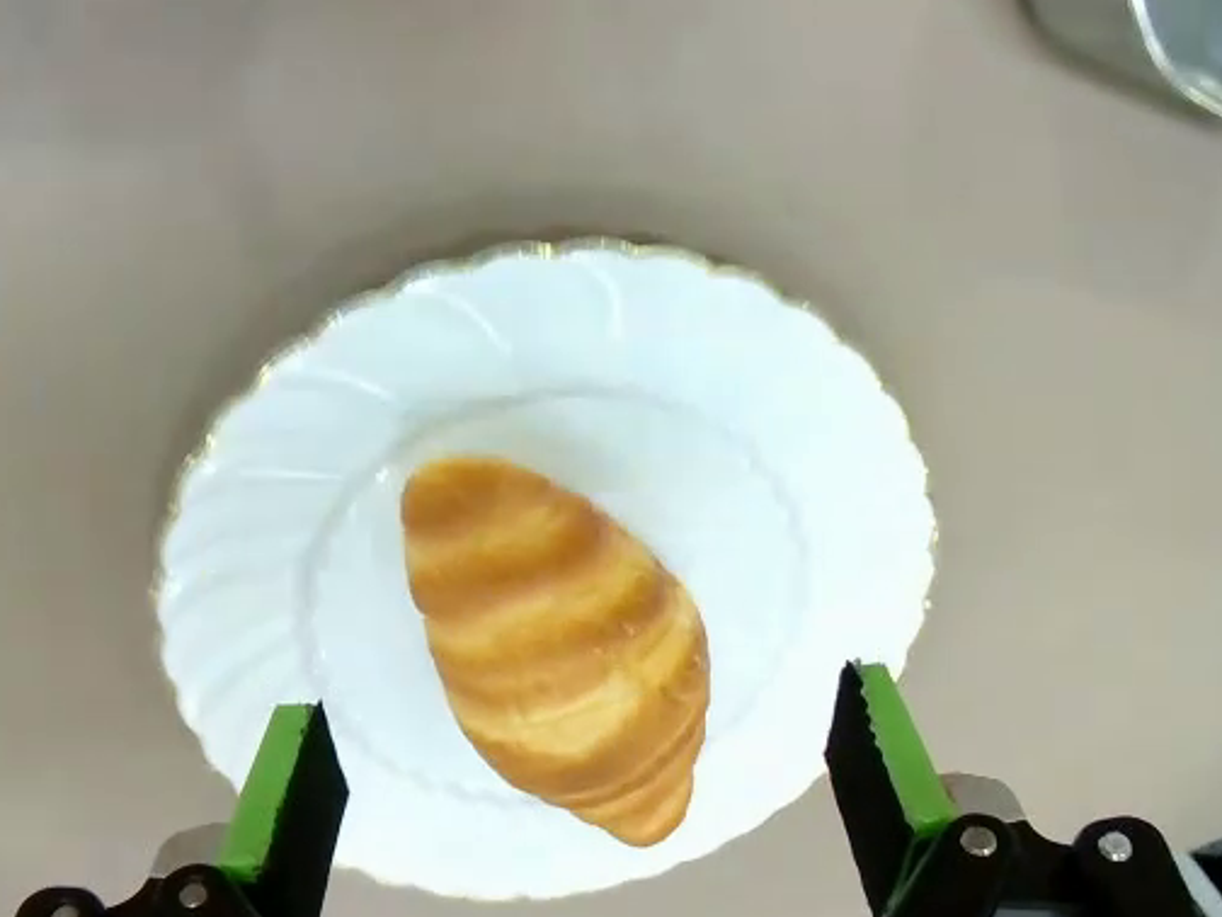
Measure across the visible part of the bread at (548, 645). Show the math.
True size ≈ 6.6 cm
Edges: (464, 731), (645, 549)
Size in pixels = sqrt((645 - 464)^2 + (731 - 549)^2) = 257 px
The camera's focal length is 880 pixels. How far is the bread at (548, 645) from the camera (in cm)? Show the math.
Depth = focal length * true size / size in pixels = 880 * 6.6 / 257 = 22.6 cm
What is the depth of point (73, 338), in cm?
20.2
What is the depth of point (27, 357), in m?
0.202
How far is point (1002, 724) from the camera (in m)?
0.307
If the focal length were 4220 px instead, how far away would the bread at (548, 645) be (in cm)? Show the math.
Depth = focal length * true size / size in pixels = 4220 * 6.6 / 257 = 108.4 cm
